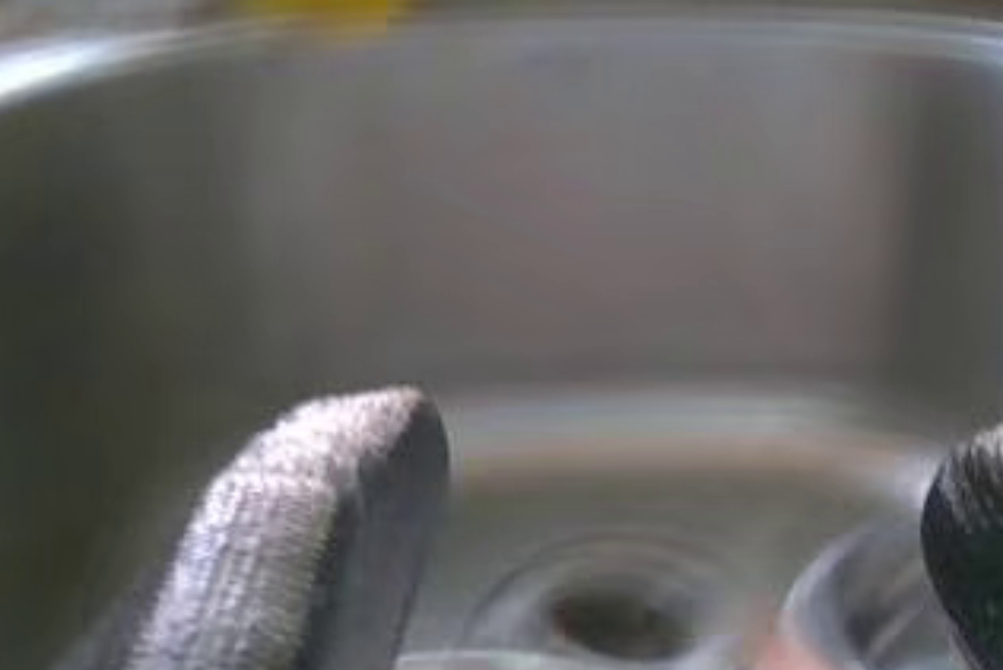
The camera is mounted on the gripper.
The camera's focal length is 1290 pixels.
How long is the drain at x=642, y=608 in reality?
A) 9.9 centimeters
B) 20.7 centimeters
A)
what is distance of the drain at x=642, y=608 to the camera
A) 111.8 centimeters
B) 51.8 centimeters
B)
